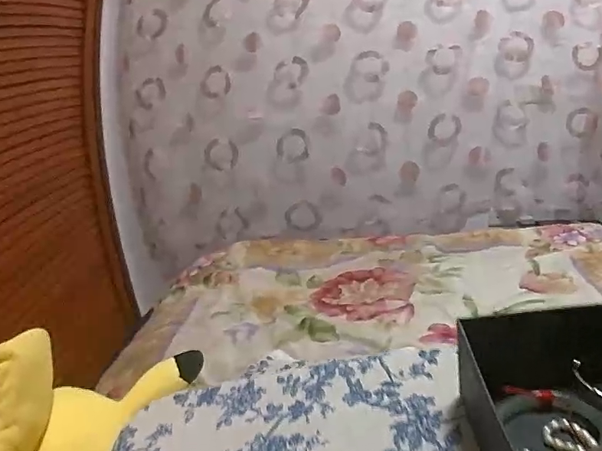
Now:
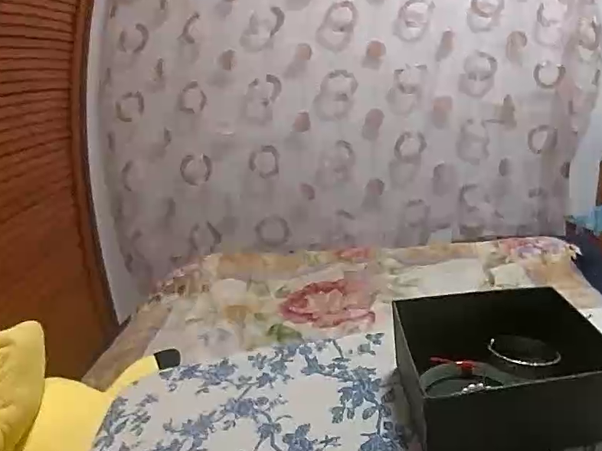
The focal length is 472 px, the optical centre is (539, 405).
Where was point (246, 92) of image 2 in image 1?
[272, 75]
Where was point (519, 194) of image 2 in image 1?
[558, 178]
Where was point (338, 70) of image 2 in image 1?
[367, 51]
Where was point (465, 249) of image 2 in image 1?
[506, 235]
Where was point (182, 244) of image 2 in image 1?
[209, 231]
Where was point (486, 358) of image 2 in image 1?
[570, 388]
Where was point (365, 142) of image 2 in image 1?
[398, 125]
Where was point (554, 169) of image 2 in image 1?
[594, 154]
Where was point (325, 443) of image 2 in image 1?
out of view
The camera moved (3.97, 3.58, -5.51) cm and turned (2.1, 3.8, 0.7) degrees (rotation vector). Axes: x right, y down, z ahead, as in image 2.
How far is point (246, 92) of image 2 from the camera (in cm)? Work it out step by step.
Same point in image 1: (272, 75)
Lens distortion: too large to triangulate
Depth ≈ 133.1 cm
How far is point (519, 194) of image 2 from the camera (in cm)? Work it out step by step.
Same point in image 1: (558, 178)
Lens distortion: too large to triangulate
Depth ≈ 210.3 cm
